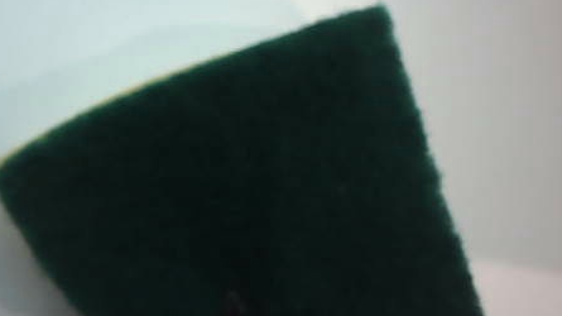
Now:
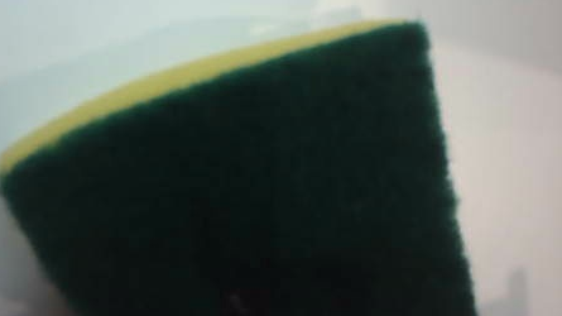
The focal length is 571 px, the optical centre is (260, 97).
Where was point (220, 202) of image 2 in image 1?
moved
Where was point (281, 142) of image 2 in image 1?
moved
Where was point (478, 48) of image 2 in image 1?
[525, 255]
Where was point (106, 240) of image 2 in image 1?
moved
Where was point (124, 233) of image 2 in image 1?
moved
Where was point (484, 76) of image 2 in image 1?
[534, 284]
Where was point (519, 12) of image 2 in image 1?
[561, 212]
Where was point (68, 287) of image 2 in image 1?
on the gripper
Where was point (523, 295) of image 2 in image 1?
out of view
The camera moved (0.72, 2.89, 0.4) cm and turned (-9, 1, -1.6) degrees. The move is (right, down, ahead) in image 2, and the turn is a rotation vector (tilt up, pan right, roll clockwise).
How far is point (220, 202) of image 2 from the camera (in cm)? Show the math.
Same point in image 1: it moved, so can't triangulate
Depth ≈ 8.8 cm
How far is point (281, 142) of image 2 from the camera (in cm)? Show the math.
Same point in image 1: it moved, so can't triangulate
Depth ≈ 9.2 cm
